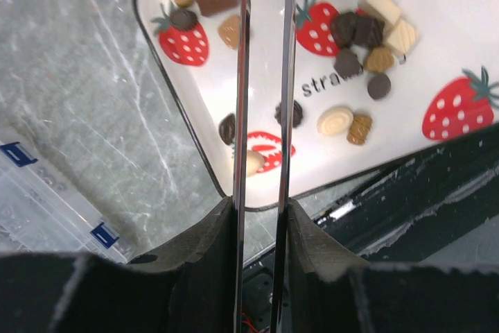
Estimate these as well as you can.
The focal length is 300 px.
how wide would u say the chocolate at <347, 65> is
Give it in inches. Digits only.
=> 0.9
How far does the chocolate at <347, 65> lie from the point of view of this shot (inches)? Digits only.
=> 11.2
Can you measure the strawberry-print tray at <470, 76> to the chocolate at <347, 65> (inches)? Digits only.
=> 5.1
